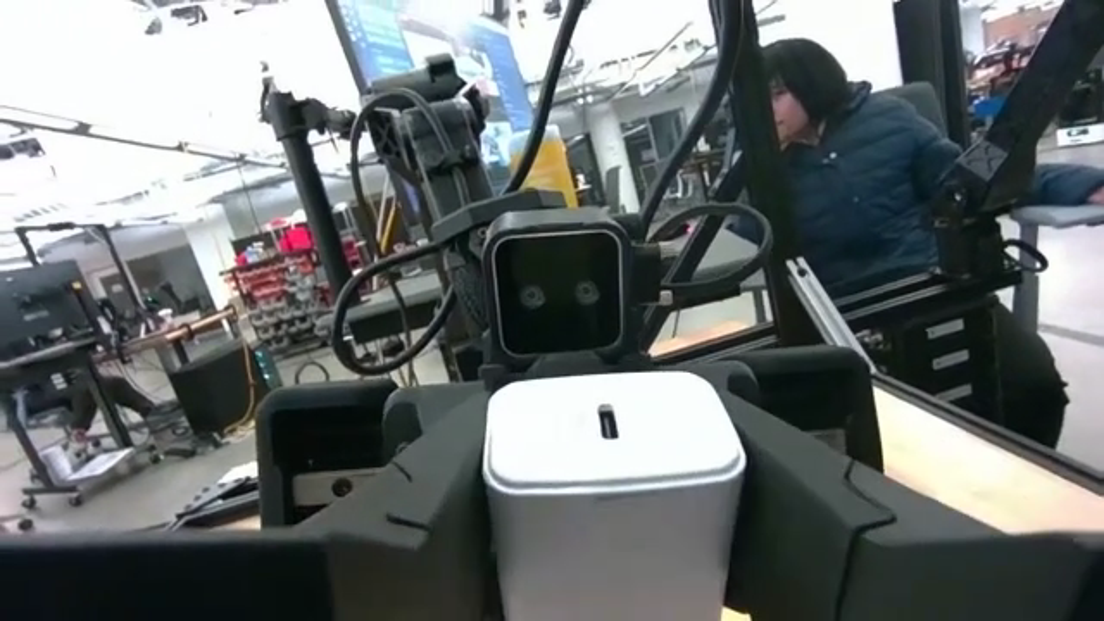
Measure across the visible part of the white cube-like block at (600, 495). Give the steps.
True size ≈ 3.4 cm
Edge pixels: (489, 495), (737, 495)
Size in pixels = 737 − 489 = 248 px
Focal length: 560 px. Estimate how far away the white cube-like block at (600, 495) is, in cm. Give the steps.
Depth = focal length × true size ÷ size in pixels = 560 × 3.4 ÷ 248 = 7.7 cm
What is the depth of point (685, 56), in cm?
455.4
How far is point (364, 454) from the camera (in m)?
0.164
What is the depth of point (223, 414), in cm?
388.4
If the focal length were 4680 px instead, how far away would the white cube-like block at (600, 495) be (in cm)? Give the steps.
Depth = focal length × true size ÷ size in pixels = 4680 × 3.4 ÷ 248 = 64.2 cm
